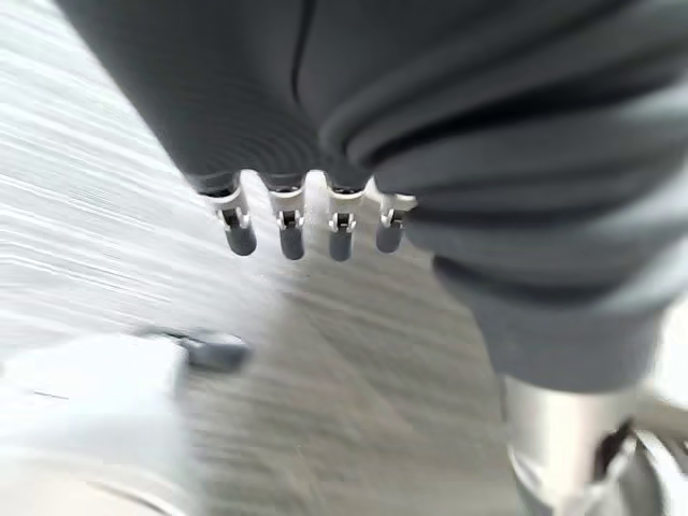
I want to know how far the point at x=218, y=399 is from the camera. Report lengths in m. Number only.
0.618

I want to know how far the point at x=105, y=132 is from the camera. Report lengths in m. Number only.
0.525

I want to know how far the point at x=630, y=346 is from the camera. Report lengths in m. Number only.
0.082

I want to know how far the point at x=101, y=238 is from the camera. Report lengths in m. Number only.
0.538

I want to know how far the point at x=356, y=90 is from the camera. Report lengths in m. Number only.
0.062

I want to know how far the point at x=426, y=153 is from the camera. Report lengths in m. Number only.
0.072

